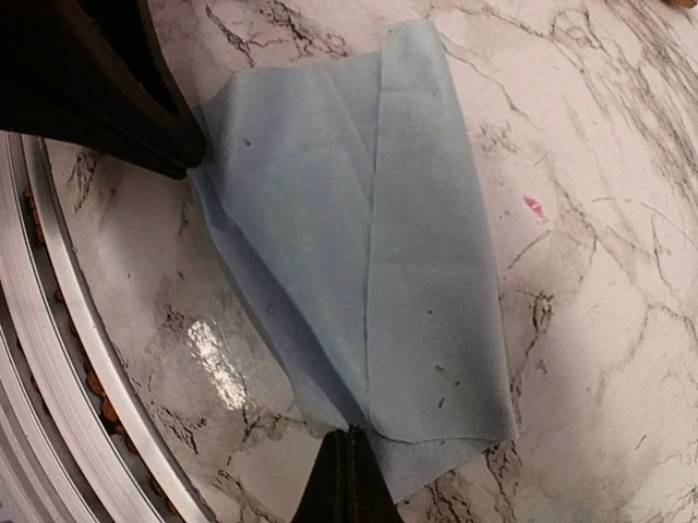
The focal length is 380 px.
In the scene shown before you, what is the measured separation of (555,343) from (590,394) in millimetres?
28

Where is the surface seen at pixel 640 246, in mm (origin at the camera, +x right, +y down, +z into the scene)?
(123, -5, 120)

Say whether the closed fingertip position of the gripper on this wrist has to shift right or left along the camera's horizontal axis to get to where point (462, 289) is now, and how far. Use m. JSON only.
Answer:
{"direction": "right", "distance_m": 0.036}

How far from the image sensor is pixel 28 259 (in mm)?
108

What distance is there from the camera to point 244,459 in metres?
0.102

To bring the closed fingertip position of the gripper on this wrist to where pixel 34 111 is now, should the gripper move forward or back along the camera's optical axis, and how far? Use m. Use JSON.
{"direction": "back", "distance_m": 0.030}

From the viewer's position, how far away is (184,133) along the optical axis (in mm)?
98

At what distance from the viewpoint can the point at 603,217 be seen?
12.0cm

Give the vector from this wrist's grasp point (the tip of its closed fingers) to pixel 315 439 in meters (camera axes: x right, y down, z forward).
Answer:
(-0.008, 0.002, 0.011)

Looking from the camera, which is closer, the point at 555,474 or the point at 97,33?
the point at 97,33

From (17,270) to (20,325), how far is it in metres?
0.021

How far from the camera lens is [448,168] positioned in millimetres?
114

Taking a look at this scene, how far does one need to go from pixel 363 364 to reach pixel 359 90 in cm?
8.7

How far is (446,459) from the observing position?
104 millimetres

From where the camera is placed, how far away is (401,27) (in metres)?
0.123

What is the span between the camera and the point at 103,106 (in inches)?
2.88

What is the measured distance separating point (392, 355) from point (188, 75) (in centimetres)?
11.7

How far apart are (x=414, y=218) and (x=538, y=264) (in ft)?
0.153

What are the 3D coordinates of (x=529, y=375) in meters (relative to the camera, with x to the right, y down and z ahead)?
(0.063, 0.039, 0.111)

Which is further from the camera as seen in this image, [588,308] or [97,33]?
[588,308]

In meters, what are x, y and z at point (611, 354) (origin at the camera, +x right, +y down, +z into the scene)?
(0.102, 0.036, 0.114)

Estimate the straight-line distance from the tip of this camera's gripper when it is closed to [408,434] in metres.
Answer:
0.022

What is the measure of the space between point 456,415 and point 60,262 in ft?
0.466

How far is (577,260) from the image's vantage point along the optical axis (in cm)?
11.7

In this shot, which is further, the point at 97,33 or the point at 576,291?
the point at 576,291
